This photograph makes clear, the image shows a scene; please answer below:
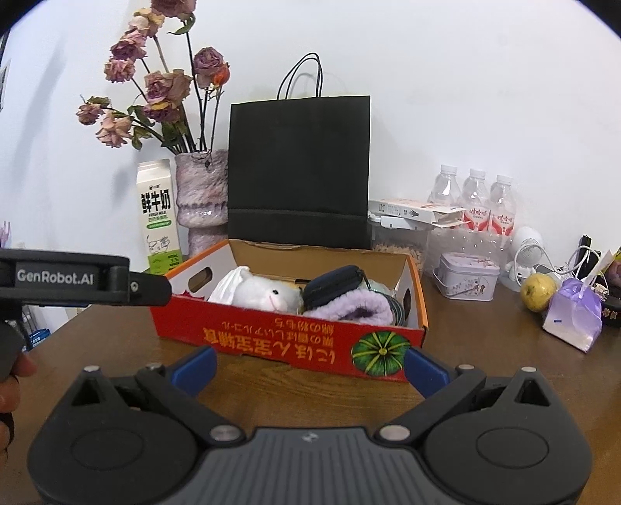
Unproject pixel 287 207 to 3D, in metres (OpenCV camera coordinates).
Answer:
(-0.041, -0.126, 0.485)

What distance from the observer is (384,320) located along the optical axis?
0.992ft

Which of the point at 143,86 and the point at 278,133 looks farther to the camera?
the point at 143,86

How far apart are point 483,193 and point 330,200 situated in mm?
311

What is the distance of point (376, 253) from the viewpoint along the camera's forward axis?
459 millimetres

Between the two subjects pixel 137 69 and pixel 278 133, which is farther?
pixel 137 69

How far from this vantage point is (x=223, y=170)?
0.498 m

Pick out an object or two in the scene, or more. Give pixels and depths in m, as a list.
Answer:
- table [303,392]: 0.272 m
- black paper bag [299,171]: 0.457 m
- milk carton [159,218]: 0.497 m
- vase [202,194]: 0.492 m
- pear [538,291]: 0.377 m

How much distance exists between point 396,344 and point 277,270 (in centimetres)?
30.4

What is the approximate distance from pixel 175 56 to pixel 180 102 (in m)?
0.301

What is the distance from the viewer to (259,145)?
0.456 m

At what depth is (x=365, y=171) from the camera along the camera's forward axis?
42.5 cm

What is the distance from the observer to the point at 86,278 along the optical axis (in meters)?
0.084

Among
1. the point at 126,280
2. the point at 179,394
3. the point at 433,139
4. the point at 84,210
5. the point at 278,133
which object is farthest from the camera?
the point at 84,210

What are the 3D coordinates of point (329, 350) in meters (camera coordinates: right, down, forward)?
(0.018, 0.070, 0.282)

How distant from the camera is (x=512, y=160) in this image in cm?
45.3

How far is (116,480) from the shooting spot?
34 mm

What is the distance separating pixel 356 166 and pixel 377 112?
17.2 centimetres
